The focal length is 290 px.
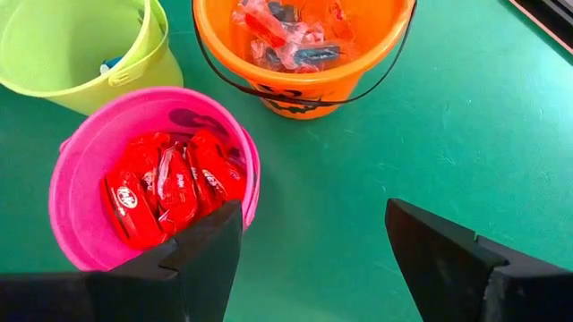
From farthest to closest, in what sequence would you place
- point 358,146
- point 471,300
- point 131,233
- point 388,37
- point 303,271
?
1. point 358,146
2. point 303,271
3. point 131,233
4. point 388,37
5. point 471,300

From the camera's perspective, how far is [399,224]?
9.5cm

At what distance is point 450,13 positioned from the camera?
14.46 inches

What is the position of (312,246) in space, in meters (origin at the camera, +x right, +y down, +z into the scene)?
(0.021, 0.087, 0.300)

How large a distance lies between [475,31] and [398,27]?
0.224m

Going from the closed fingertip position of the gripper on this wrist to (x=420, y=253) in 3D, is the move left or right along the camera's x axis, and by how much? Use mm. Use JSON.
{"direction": "right", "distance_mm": 26}

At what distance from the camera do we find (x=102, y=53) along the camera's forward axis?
34.9 cm

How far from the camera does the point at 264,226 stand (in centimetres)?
30.8

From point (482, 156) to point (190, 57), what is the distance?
1.201 ft

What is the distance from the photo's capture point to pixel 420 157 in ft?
1.047

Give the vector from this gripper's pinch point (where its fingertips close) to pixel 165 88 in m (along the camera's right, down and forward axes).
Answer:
(-0.110, -0.076, 0.117)

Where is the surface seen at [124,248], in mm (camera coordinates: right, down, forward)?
(-138, 71, 237)

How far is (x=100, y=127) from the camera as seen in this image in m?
0.229

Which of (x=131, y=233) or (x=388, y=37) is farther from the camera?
(x=131, y=233)

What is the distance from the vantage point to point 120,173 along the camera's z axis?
0.815 feet

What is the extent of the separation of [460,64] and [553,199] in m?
0.177

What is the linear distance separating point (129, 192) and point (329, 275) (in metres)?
0.201

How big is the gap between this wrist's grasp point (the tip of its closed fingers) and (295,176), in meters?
0.212

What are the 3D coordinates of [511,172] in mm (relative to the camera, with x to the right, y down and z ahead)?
(234, 10, 309)

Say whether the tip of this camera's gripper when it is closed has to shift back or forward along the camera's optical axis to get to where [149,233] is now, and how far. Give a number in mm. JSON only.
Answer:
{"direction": "forward", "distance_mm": 131}

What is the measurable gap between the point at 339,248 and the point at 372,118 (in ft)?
0.491

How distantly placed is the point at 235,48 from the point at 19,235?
1.041ft

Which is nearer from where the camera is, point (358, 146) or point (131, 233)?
point (131, 233)

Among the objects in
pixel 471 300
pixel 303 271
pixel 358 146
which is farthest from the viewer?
pixel 358 146

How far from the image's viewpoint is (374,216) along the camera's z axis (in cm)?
30.5

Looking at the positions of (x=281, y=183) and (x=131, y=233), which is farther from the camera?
(x=281, y=183)

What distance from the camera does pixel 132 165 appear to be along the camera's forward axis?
25.9 centimetres
